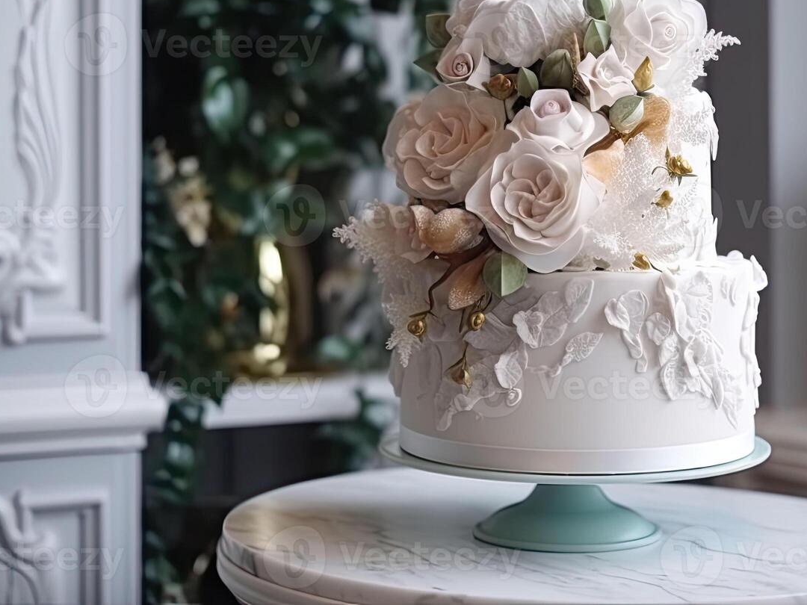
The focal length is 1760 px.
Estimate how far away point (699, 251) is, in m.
1.244
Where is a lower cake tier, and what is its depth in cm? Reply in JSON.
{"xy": [594, 375], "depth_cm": 118.2}
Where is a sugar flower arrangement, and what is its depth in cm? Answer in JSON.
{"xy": [547, 133], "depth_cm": 116.0}
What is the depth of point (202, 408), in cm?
168.3
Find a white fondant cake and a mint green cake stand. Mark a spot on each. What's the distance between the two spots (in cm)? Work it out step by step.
White fondant cake: pixel (566, 228), depth ≈ 114.8 cm
Mint green cake stand: pixel (568, 504), depth ≈ 126.0 cm
Difference in the image plane ≈ 19.6 cm
Depth difference = 126.0 - 114.8 = 11.2 cm
Total distance = √(difference in the image plane² + depth difference²) = √(19.6² + 11.2²) = 22.6 cm
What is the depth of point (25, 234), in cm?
152.9
